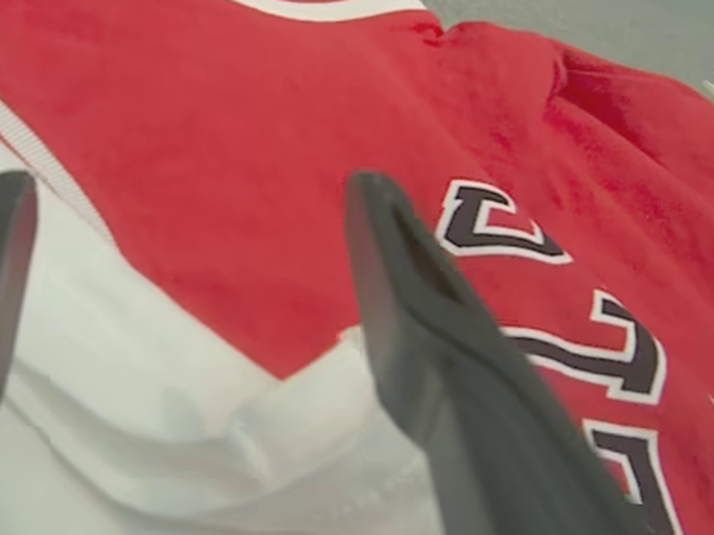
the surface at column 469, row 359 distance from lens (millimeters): 83
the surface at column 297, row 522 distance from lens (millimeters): 134
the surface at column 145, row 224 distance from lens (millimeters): 164
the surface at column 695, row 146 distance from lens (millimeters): 305
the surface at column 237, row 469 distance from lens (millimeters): 128
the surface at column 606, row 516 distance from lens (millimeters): 71
